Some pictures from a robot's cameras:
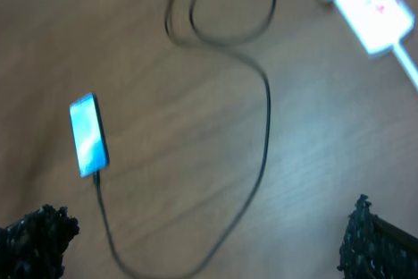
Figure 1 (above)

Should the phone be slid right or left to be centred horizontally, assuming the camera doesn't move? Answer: right
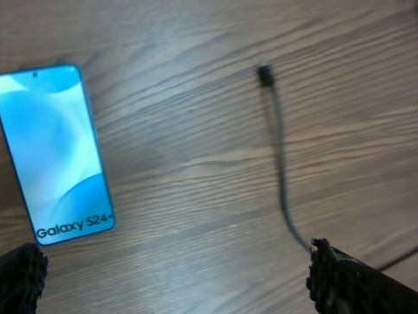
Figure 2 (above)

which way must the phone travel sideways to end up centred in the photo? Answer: right
